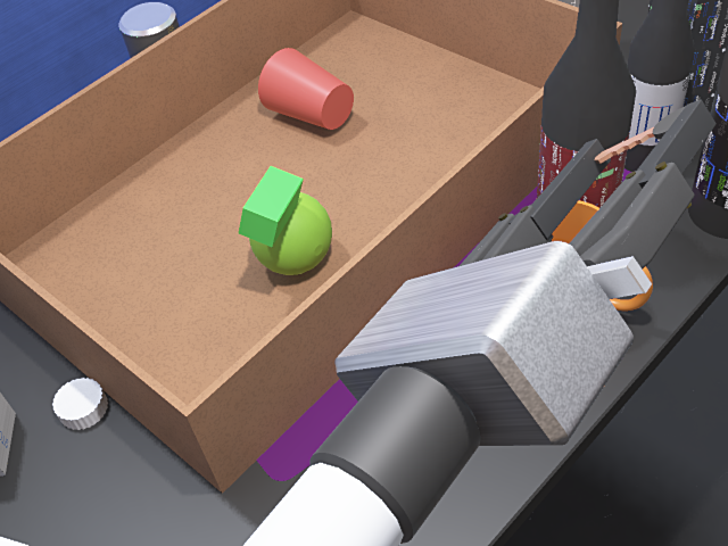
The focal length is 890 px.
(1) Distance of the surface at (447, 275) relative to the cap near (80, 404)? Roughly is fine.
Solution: Approximately 53 cm.
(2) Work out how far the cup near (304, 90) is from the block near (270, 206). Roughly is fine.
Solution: It comes to 25 cm.
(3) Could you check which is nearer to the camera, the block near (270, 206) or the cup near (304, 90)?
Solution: I'd say the block.
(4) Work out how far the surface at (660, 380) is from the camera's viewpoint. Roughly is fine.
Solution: The camera is 159 cm from the surface at (660, 380).
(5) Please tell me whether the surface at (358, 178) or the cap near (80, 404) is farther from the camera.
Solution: Looks like the surface at (358, 178).
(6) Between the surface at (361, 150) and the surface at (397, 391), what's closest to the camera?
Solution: The closer one is the surface at (397, 391).
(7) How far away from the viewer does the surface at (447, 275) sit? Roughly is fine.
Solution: Its depth is about 36 cm.
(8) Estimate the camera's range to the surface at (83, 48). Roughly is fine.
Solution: 121 cm from the camera.
